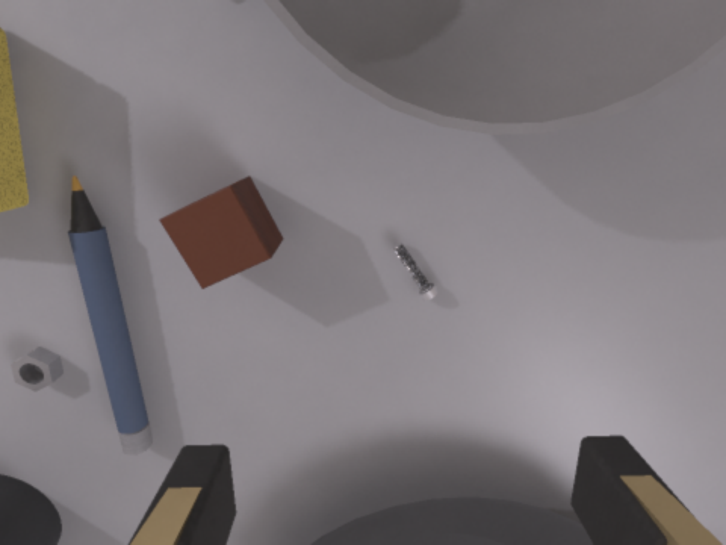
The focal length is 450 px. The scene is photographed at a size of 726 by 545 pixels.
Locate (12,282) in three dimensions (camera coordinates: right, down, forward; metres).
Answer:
(-0.150, 0.004, 0.195)

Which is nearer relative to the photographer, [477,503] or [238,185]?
[238,185]

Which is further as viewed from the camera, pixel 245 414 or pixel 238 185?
pixel 245 414

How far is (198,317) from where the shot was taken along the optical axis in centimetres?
20.1

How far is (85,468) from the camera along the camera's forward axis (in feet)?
0.748

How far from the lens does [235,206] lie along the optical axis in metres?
0.156

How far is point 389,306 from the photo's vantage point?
20.0 centimetres

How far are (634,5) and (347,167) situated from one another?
0.365 feet

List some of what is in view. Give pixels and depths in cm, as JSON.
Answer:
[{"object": "marker", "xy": [108, 323], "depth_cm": 18.8}, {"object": "block", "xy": [224, 232], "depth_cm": 15.9}, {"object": "bolt", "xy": [416, 273], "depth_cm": 18.9}, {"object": "nut", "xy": [34, 376], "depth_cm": 20.6}]

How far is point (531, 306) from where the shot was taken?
0.658 ft

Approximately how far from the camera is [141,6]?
0.530 feet

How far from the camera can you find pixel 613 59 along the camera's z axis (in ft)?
0.454

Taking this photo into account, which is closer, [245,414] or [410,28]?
[410,28]

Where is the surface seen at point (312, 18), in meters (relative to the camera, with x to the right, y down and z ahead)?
(-0.014, -0.072, 0.127)

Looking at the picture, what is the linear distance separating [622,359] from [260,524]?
20.4 cm

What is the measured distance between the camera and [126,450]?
8.23 inches

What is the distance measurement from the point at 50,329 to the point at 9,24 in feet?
0.398

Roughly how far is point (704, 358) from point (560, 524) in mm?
106
